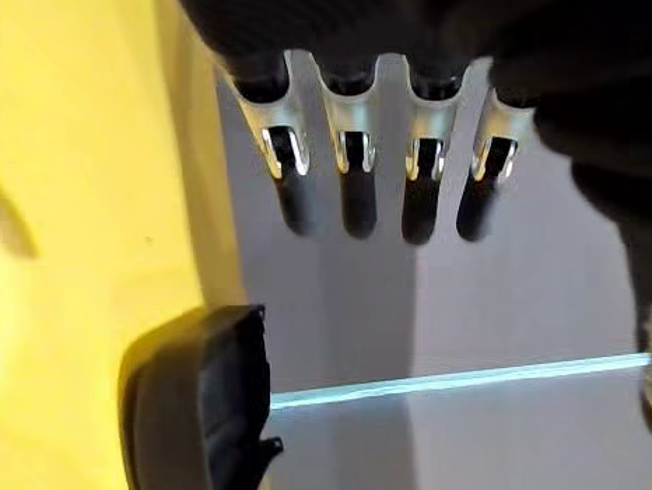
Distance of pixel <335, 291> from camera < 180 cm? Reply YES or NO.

YES

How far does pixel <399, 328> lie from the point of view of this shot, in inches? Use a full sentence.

The range from the camera to pixel <399, 328> is 35.4 in.

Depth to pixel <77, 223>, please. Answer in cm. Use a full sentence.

From the lens, pixel <77, 223> is about 22.6 cm away.

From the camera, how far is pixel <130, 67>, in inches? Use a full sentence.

Pixel <130, 67> has a depth from the camera of 12.2 in.

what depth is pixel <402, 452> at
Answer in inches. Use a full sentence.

Relative to the camera, pixel <402, 452> sits at a depth of 36.1 in.

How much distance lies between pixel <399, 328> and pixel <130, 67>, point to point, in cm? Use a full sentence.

Pixel <399, 328> and pixel <130, 67> are 71.1 cm apart.

